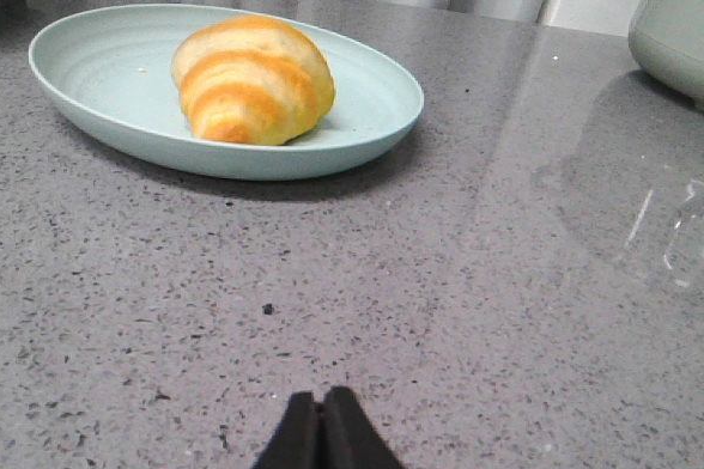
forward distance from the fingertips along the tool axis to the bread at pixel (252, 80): 0.19m
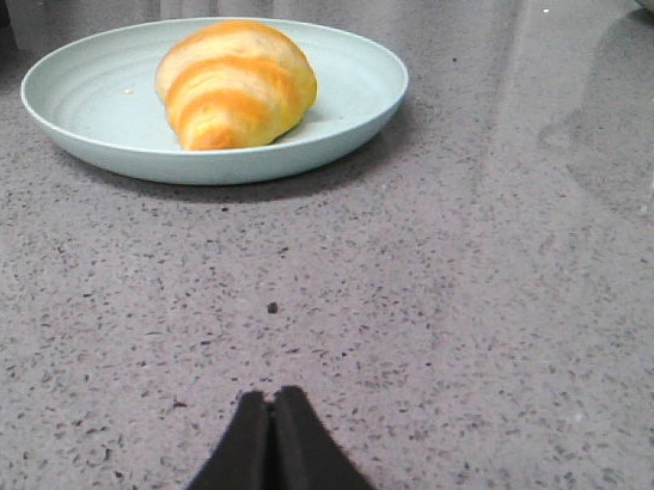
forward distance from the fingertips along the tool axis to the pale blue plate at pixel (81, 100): 0.25m
